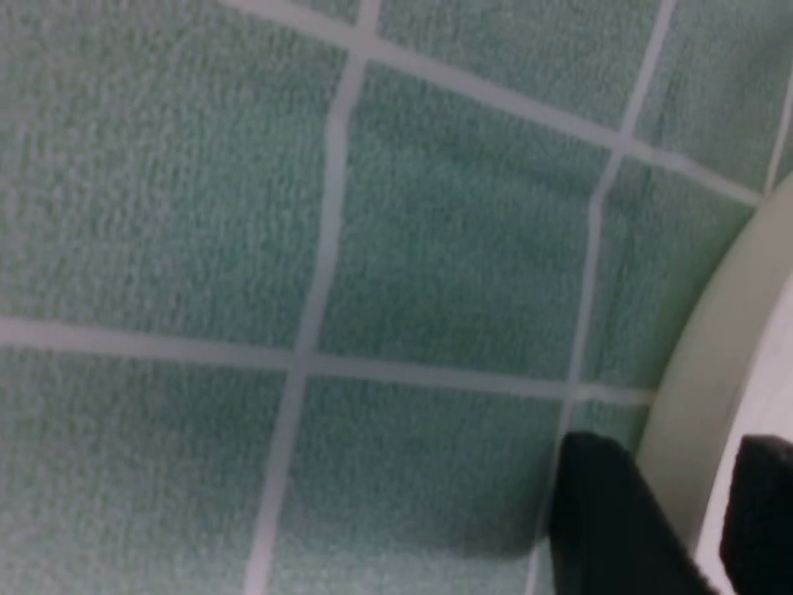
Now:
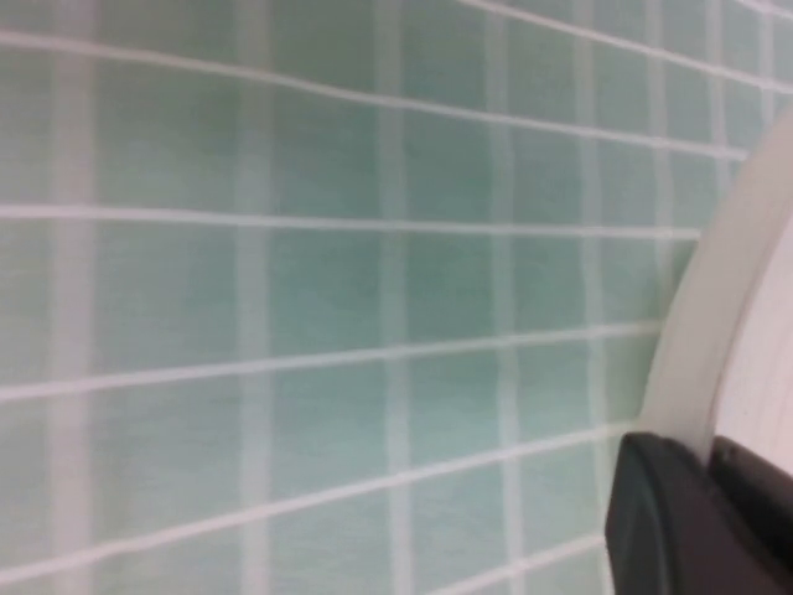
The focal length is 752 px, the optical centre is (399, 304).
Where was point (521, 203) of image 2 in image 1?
out of view
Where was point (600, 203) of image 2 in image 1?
out of view
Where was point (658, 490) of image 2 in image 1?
on the gripper
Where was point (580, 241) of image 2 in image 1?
out of view
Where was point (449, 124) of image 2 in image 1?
out of view
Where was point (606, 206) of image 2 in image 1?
out of view
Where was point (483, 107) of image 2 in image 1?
out of view
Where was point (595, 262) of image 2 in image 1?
out of view
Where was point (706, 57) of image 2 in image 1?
out of view
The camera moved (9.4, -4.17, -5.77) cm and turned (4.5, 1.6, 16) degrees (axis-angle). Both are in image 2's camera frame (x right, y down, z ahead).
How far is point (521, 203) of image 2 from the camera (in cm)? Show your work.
Match in image 1: out of view, so can't triangulate
Estimated depth ≈ 31.7 cm
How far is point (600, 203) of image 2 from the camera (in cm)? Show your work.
Match in image 1: out of view, so can't triangulate
Estimated depth ≈ 33.9 cm
